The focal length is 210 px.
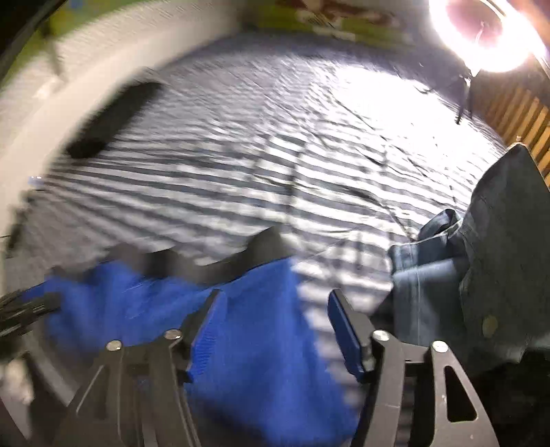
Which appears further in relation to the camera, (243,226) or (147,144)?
(147,144)

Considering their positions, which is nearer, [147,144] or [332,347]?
[332,347]

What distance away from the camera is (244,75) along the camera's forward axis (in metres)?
0.414

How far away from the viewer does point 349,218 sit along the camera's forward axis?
0.221m

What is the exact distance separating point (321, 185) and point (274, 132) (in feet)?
0.394

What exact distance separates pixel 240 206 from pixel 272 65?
495 millimetres

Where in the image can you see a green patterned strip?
[329,17]

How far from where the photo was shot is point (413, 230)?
20.9 centimetres

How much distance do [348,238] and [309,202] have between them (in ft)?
0.195

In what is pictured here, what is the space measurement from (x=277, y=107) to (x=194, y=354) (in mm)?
379

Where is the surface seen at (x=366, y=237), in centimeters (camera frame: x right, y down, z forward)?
(9.8, 0.0, 21.0)

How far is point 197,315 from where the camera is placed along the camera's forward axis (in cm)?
8.7

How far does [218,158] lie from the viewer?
27.2cm

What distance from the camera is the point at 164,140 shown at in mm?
306

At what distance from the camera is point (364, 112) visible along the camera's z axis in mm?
319

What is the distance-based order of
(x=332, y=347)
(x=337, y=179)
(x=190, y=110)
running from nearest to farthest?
(x=332, y=347), (x=337, y=179), (x=190, y=110)

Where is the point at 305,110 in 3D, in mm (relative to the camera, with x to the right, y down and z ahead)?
(54, -222, 318)

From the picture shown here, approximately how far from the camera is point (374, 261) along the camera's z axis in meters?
0.198
